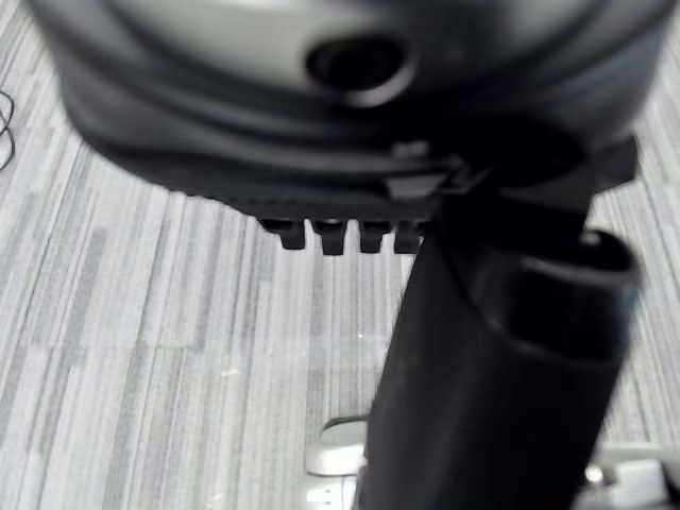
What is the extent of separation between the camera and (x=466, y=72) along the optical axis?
1.65 inches

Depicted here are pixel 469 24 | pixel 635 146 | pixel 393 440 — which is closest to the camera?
pixel 469 24

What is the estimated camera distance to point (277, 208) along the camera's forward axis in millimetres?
59

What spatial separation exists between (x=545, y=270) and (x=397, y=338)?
2.8 centimetres

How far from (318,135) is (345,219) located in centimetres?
2.1

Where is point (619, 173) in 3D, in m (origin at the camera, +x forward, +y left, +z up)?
(0.068, -0.057, 0.022)

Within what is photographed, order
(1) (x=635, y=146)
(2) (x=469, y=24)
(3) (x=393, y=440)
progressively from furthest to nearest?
(1) (x=635, y=146) → (3) (x=393, y=440) → (2) (x=469, y=24)

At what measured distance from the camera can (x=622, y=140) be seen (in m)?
0.066

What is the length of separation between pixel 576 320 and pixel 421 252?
0.082ft

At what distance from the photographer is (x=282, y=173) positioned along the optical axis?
48mm

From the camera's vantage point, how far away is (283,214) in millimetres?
62

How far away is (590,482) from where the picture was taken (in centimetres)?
32.6

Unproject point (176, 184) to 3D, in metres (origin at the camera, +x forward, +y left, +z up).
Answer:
(0.051, 0.029, 0.015)

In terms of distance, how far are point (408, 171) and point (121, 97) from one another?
4.0 cm

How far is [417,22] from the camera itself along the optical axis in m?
0.038

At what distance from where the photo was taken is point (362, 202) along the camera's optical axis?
0.053 metres

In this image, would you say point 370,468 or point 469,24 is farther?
point 370,468

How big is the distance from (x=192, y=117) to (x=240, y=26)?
0.013 m

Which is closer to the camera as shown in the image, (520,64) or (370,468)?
(520,64)

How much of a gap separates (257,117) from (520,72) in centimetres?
3.6

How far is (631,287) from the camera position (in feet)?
0.262

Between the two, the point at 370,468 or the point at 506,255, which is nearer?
the point at 506,255

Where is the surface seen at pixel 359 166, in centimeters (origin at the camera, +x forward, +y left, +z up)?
(4.7, -0.1, 1.6)
